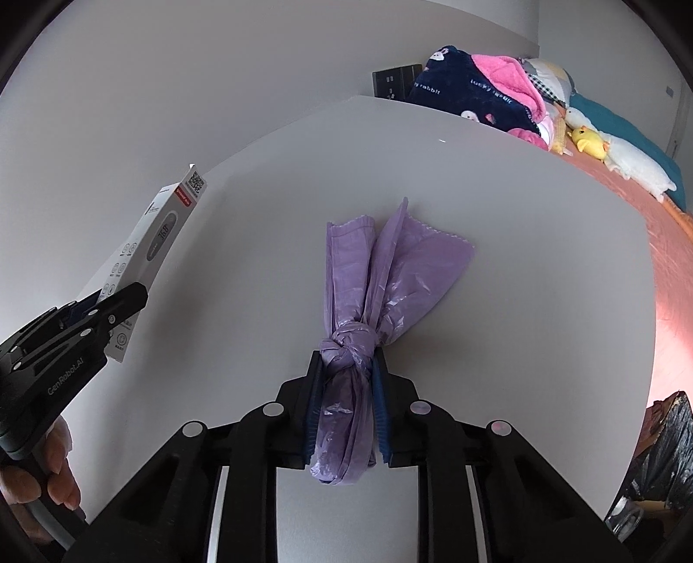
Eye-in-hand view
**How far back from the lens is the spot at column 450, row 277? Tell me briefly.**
Approximately 14.6 cm.

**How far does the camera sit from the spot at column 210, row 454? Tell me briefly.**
Approximately 5.7 cm.

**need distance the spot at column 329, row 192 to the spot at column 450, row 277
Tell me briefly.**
That's roughly 13.0 cm.

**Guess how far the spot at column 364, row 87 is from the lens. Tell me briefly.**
That's 39.7 cm.

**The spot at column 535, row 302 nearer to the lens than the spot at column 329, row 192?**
yes

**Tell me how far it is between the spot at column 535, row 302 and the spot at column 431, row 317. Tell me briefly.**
7.3 cm or so.

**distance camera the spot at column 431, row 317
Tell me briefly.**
Approximately 14.4 cm.

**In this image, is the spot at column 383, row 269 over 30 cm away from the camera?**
no

